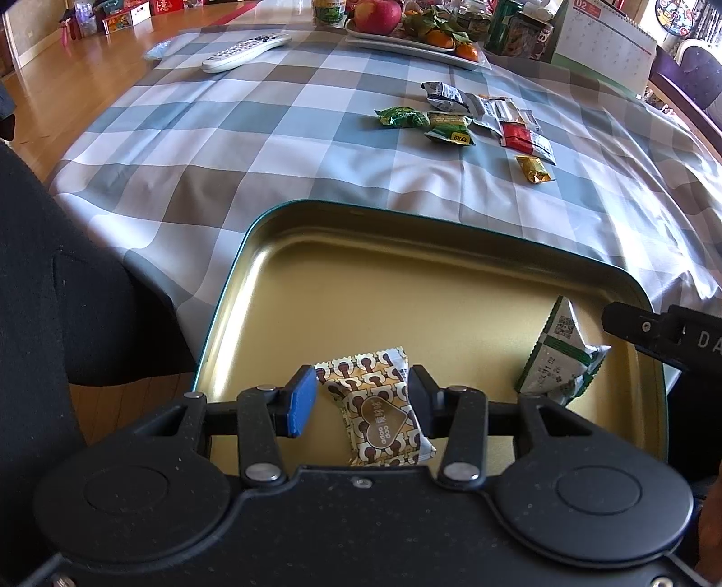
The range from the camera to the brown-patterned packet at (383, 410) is 161 mm.
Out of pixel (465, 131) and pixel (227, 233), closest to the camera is pixel (227, 233).
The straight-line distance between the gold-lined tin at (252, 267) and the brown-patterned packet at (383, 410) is 118 mm.
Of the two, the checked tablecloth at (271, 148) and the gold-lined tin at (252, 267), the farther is the checked tablecloth.
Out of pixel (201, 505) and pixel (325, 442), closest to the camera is pixel (201, 505).
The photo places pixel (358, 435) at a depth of 157 mm.
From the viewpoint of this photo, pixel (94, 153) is 277 mm away.
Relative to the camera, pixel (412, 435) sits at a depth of 158 mm.
